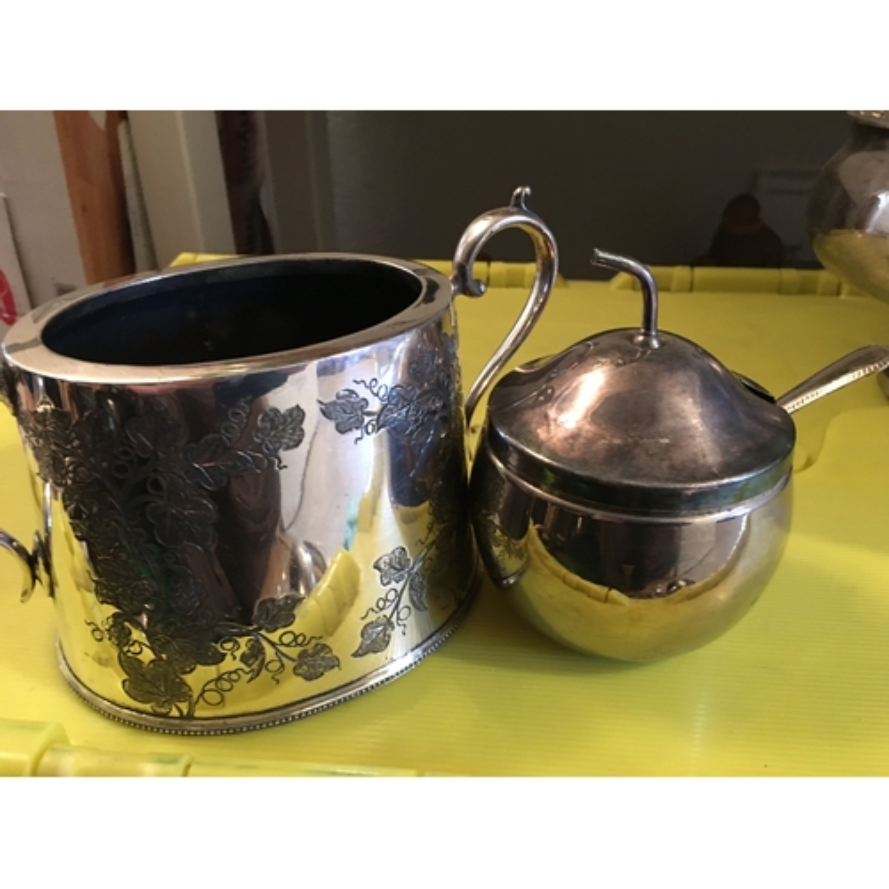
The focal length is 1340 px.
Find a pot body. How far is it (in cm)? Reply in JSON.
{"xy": [624, 564], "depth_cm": 38.5}
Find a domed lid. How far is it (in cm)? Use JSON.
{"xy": [639, 422], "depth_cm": 38.6}
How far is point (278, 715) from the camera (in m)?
0.411
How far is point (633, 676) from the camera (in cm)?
42.7
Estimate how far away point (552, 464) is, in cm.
38.6
